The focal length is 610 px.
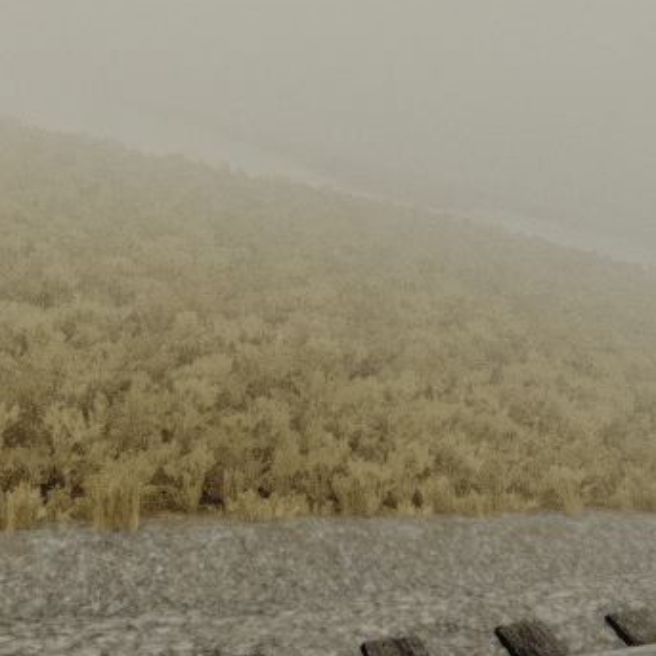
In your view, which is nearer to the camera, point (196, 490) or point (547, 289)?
point (196, 490)

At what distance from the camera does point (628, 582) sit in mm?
5850

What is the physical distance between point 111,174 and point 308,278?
8369 mm

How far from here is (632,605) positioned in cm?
546

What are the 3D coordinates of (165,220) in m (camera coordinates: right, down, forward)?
(-3.94, -2.66, 14.55)

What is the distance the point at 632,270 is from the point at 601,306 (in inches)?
536

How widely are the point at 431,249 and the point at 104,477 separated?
17.9 meters

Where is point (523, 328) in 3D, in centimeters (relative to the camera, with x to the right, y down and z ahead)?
(439, -9, 1401)

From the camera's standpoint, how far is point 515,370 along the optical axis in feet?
36.0

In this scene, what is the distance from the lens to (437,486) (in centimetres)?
682

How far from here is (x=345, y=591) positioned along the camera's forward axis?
491 cm

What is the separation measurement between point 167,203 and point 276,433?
11.2 meters

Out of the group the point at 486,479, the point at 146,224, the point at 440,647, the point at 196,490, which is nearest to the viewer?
the point at 440,647

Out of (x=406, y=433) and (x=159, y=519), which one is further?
(x=406, y=433)

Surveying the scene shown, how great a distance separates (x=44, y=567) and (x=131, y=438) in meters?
2.26

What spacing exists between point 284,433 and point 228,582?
2427mm

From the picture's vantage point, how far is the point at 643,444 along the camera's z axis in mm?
9154

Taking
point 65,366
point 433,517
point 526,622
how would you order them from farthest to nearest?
point 65,366
point 433,517
point 526,622

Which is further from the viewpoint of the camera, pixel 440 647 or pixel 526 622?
pixel 526 622

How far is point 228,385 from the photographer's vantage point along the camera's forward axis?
753 centimetres

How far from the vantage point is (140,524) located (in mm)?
5113

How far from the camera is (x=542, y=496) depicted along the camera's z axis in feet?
25.8
